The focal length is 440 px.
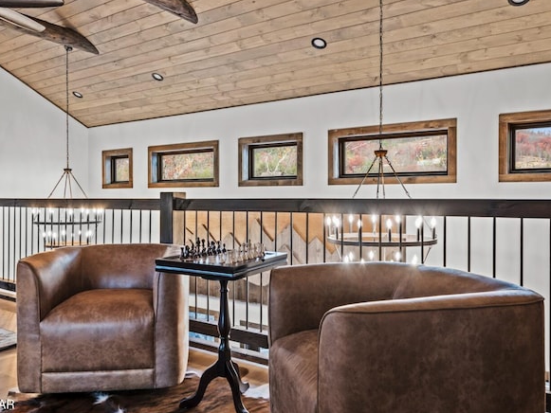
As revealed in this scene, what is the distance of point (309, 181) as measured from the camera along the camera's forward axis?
5.24 m

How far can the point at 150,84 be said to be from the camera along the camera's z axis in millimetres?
5689

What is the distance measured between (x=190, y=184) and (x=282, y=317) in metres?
4.71

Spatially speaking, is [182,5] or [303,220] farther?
[303,220]

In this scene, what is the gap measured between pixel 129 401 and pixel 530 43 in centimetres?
401

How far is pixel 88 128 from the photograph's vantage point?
24.3 ft

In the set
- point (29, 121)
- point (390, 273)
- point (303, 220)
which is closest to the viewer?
point (390, 273)

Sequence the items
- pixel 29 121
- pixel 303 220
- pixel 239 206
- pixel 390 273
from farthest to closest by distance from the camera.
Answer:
pixel 29 121 > pixel 303 220 > pixel 239 206 > pixel 390 273

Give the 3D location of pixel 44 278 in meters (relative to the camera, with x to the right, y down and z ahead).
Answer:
(-1.24, 0.39, 2.31)

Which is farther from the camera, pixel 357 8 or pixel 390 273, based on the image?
pixel 357 8

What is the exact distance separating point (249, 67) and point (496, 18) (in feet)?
8.08

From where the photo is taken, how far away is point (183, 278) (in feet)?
8.22

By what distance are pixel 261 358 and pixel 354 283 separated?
3.73ft

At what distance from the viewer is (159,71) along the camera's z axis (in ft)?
17.5

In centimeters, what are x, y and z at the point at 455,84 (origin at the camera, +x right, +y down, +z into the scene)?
(177, -120, 431)

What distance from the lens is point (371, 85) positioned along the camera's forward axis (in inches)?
187

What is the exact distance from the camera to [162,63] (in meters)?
5.16

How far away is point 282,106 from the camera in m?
5.40

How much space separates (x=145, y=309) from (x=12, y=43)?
495cm

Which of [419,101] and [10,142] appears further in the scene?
[10,142]

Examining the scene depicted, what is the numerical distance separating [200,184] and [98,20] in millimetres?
2416

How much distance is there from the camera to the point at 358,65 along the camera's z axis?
14.6ft

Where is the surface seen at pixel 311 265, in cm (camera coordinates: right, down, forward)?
(17, 27, 201)
